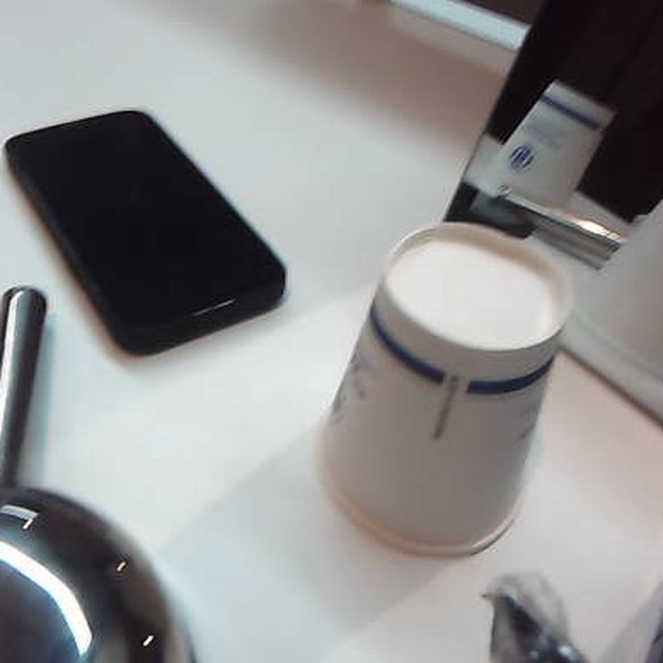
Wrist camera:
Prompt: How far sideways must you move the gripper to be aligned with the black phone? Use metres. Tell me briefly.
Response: Around 0.035 m left.

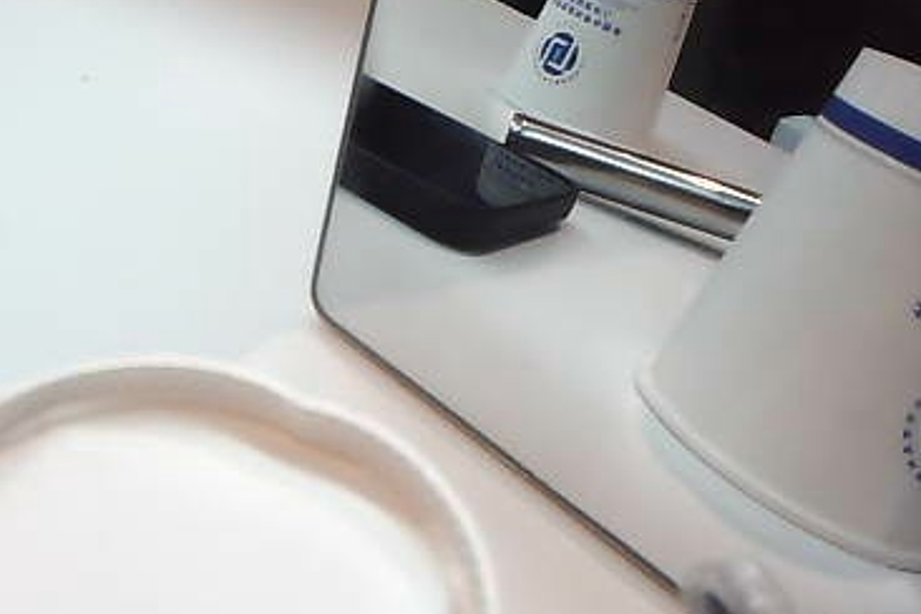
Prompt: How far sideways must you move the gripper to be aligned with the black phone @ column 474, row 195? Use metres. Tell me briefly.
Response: Around 0.025 m right.

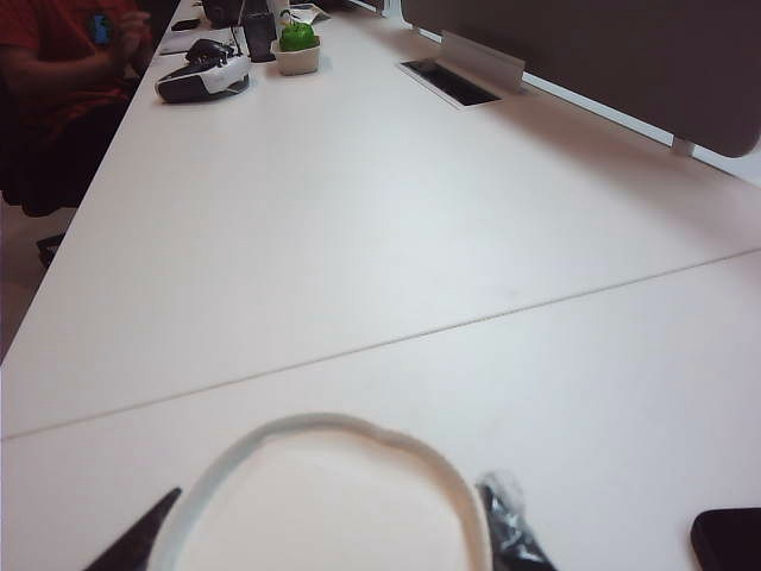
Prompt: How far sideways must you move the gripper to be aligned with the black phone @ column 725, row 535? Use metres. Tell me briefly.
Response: Around 0.163 m right.

